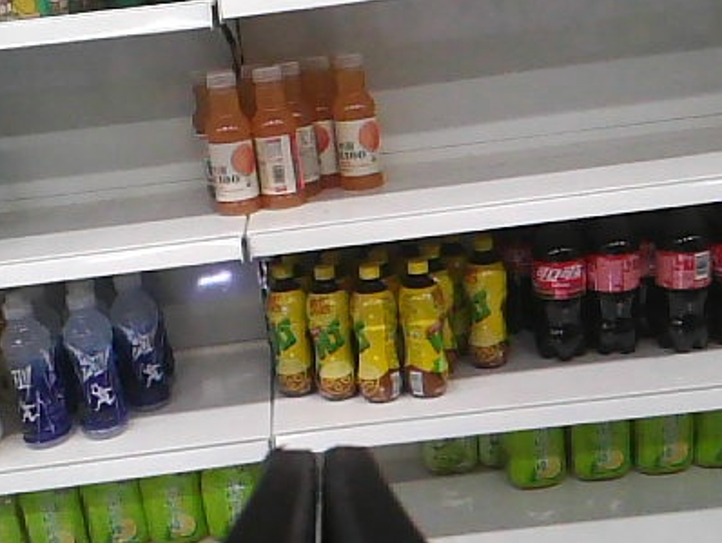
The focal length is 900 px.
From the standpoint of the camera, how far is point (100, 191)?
1459mm

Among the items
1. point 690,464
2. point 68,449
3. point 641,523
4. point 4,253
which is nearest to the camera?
point 4,253

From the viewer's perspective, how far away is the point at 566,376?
133.0cm

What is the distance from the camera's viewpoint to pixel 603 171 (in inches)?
49.98

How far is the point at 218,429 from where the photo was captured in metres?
1.285

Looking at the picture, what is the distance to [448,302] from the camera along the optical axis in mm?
1314

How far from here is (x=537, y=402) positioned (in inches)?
49.84

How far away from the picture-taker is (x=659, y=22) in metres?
1.450

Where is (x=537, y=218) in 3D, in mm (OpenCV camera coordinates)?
(227, -67, 1172)

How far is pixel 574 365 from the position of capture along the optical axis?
136.4 cm

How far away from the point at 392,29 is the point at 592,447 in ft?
2.447

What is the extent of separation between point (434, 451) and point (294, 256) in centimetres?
45.7

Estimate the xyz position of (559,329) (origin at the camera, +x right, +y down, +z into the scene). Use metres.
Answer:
(0.297, 0.088, 1.365)

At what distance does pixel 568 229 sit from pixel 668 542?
48.2 cm

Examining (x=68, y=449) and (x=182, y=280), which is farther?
(x=182, y=280)

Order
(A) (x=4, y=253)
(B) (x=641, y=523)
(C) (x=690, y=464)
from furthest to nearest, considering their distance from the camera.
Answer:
(C) (x=690, y=464) > (B) (x=641, y=523) > (A) (x=4, y=253)

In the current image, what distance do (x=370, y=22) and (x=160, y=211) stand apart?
447mm

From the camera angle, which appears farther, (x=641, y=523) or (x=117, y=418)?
(x=641, y=523)

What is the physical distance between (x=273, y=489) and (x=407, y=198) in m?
1.147

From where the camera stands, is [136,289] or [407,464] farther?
[407,464]

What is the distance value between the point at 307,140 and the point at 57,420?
54.6cm

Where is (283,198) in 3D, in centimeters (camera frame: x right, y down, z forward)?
(-10.9, -10.2, 125.8)

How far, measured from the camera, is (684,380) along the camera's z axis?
1298 millimetres
